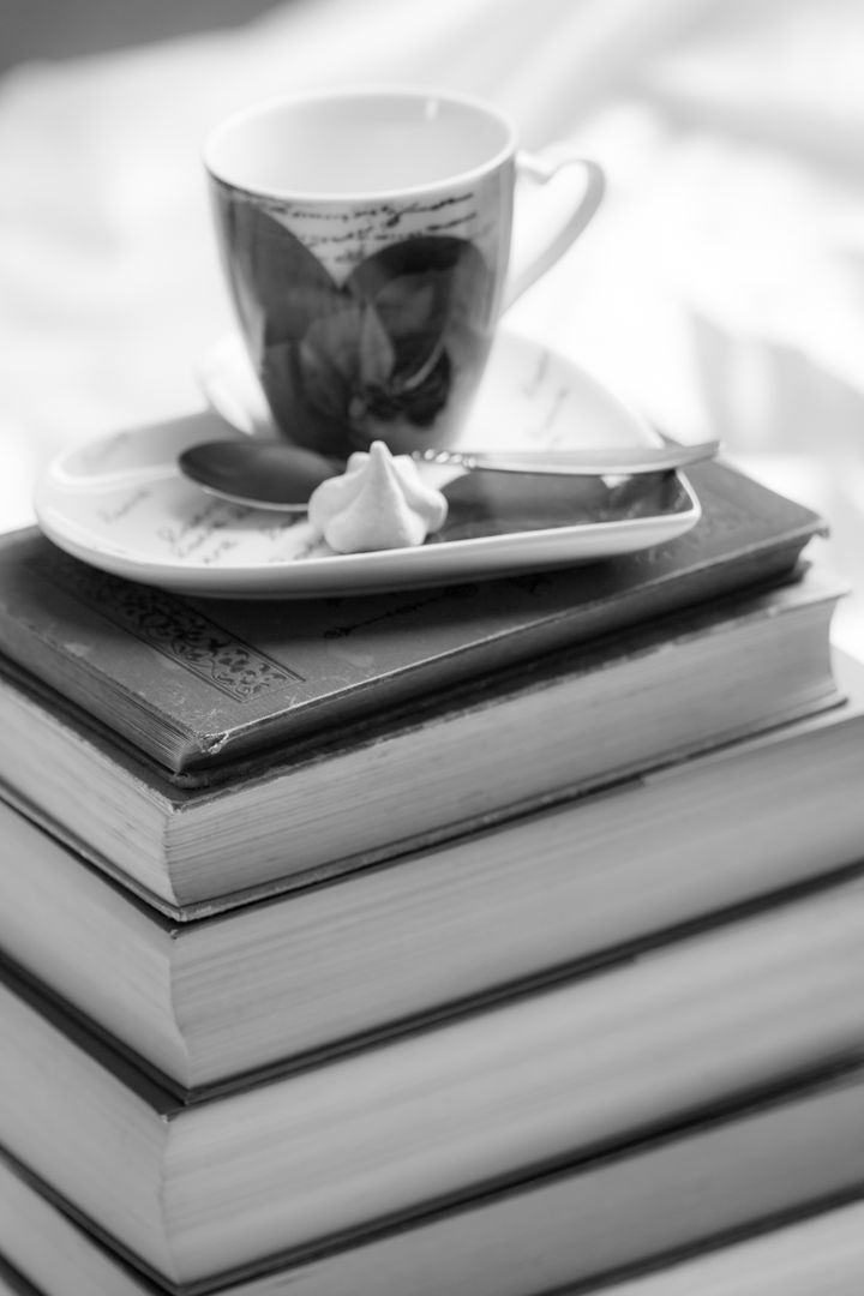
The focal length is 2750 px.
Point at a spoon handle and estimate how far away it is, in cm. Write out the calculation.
Location: (580, 459)
Edge pixels: (413, 456), (717, 451)
Apparent span = sqrt((717 - 413)^2 + (456 - 451)^2) = 304 px
Physical span ≈ 7.3 cm
Distance from the camera = focal length * physical span / apparent span = 2750 * 7.3 / 304 = 66.0 cm
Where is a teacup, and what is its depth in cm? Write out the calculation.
Location: (376, 255)
Edge pixels: (341, 456), (403, 91)
Apparent span = sqrt((403 - 341)^2 + (456 - 91)^2) = 370 px
Physical span ≈ 9.1 cm
Distance from the camera = focal length * physical span / apparent span = 2750 * 9.1 / 370 = 67.6 cm
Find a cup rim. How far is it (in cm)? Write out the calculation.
Location: (358, 95)
Edge pixels: (202, 149), (516, 131)
Apparent span = sqrt((516 - 202)^2 + (149 - 131)^2) = 315 px
Physical span ≈ 8.1 cm
Distance from the camera = focal length * physical span / apparent span = 2750 * 8.1 / 315 = 70.7 cm
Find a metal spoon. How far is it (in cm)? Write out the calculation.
Location: (310, 468)
Edge pixels: (185, 472), (718, 449)
Apparent span = sqrt((718 - 185)^2 + (472 - 449)^2) = 533 px
Physical span ≈ 12.9 cm
Distance from the camera = focal length * physical span / apparent span = 2750 * 12.9 / 533 = 66.6 cm
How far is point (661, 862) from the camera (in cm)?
65.6
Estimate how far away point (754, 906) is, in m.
0.672
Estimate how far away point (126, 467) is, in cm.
67.5
